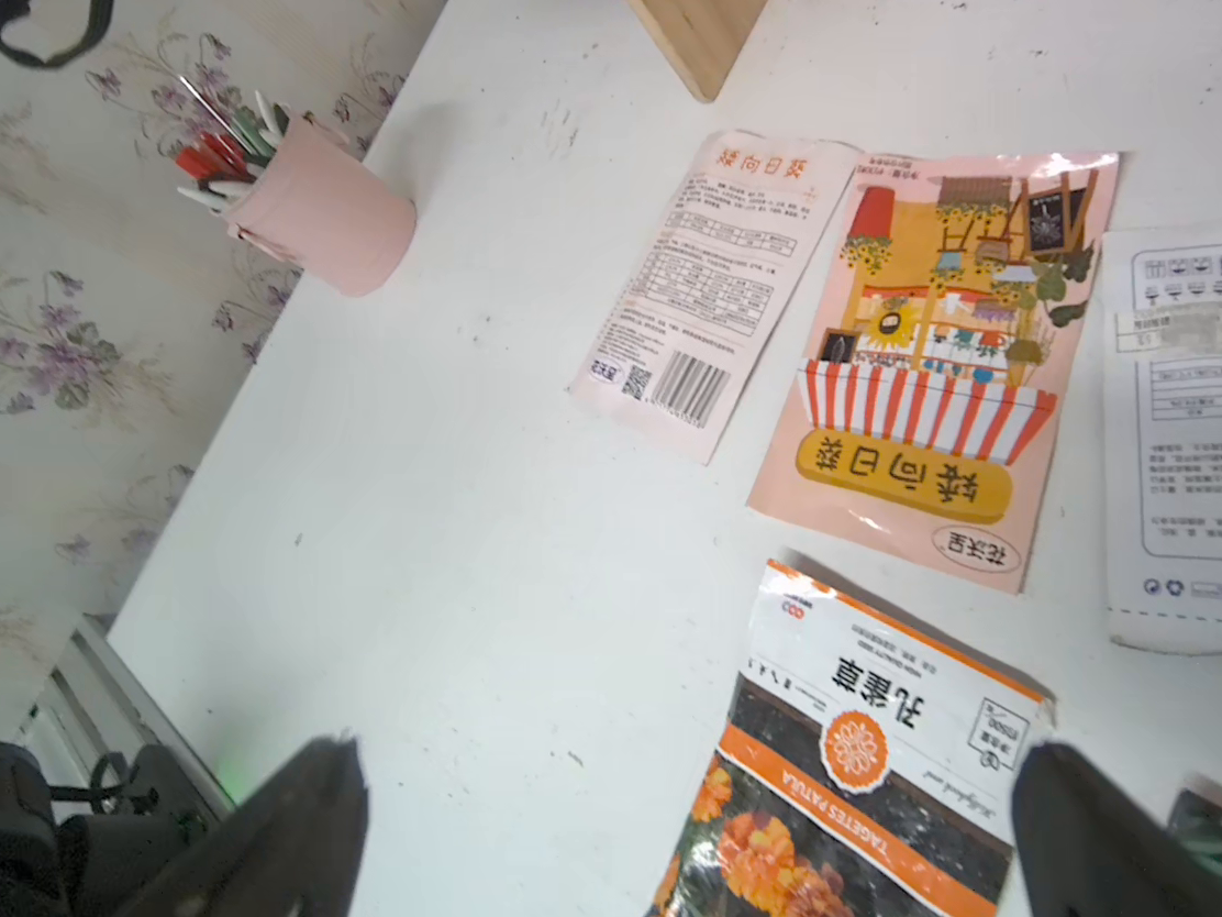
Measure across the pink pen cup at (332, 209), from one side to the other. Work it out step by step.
Physical size ~ 8.7 cm
Edges: (291, 263), (365, 167)
Size in pixels = sqrt((365 - 291)**2 + (263 - 167)**2) = 121 px
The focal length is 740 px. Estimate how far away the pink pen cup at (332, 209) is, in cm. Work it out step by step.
Depth = focal length * physical size / size in pixels = 740 * 8.7 / 121 = 53.2 cm
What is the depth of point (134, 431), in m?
0.651
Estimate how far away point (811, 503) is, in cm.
31.4
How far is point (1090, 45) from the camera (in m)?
0.337
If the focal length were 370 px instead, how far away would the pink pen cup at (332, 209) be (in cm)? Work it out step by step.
Depth = focal length * physical size / size in pixels = 370 * 8.7 / 121 = 26.6 cm
